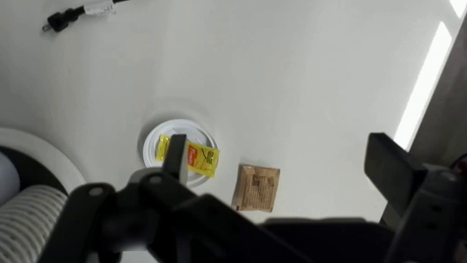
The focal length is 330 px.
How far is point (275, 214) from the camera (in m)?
0.424
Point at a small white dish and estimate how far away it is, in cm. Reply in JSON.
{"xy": [183, 126], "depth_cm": 39.7}
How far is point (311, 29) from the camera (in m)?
0.366
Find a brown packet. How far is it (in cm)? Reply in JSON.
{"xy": [259, 188], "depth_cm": 41.4}
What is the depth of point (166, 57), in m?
0.385
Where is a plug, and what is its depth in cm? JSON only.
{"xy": [60, 20], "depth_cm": 37.8}
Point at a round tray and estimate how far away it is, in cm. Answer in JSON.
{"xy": [48, 156], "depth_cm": 41.9}
